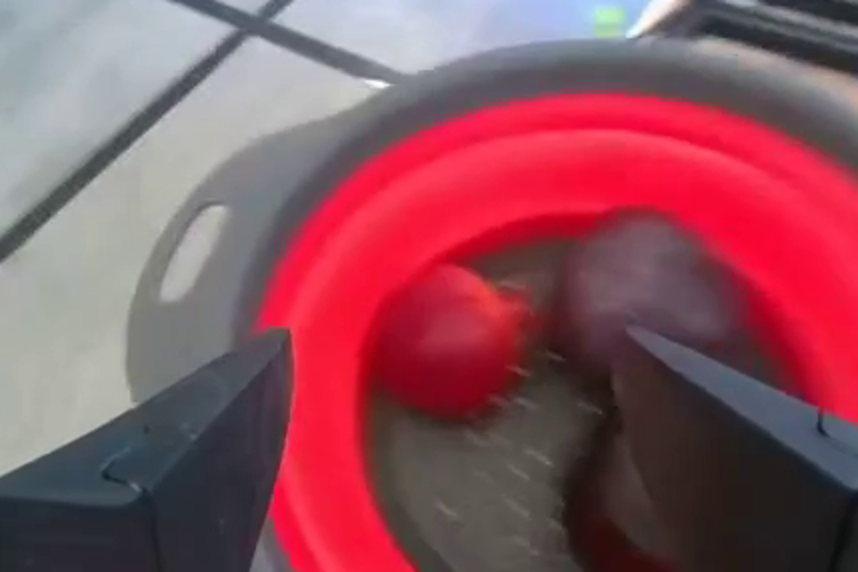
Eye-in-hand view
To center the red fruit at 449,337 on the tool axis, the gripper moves 0.2 cm to the right and 3.5 cm down.
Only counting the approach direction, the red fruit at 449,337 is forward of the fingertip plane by 7.4 cm.
